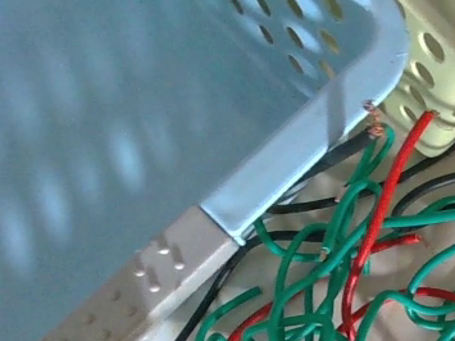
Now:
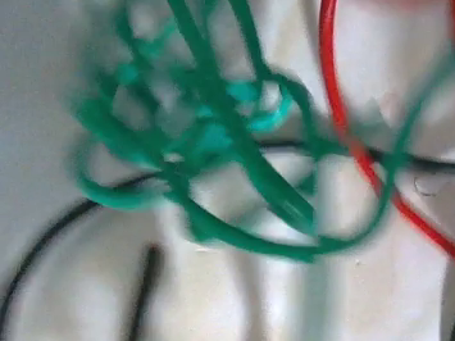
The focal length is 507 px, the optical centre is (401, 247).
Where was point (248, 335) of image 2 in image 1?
out of view
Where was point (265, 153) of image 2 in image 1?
out of view
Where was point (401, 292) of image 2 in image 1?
out of view
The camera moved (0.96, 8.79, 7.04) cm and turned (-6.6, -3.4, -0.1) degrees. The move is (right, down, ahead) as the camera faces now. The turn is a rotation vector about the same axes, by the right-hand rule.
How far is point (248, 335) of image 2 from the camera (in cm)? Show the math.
Same point in image 1: out of view, so can't triangulate
Depth by eye ≈ 11.2 cm
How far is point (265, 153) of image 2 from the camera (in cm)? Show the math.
Same point in image 1: out of view, so can't triangulate
Depth by eye ≈ 11.4 cm
